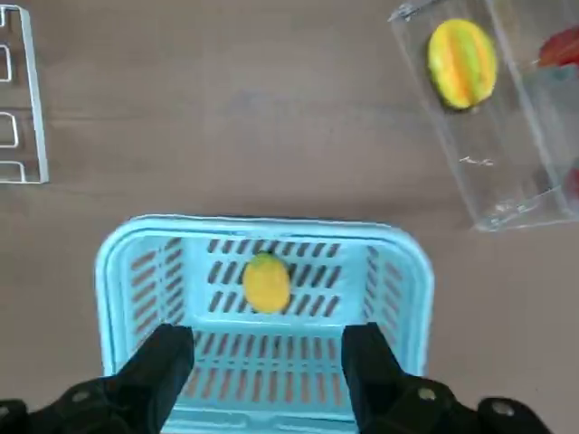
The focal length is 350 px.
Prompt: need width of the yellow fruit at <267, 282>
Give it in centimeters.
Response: Roughly 6.4 cm.

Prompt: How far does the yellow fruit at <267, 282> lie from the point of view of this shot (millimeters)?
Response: Maybe 464 mm.

